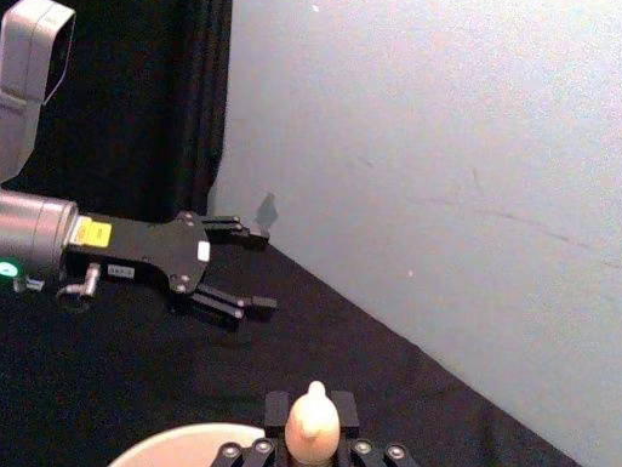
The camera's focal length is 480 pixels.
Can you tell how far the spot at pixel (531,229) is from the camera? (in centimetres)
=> about 45.0 centimetres
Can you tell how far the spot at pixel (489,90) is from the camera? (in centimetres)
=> about 48.2 centimetres
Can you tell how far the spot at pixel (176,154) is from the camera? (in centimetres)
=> about 92.9 centimetres
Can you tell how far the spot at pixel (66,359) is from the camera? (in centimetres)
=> about 40.7 centimetres
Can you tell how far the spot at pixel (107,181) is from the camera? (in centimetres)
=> about 89.3 centimetres
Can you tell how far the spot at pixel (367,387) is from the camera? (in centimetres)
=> about 46.0 centimetres
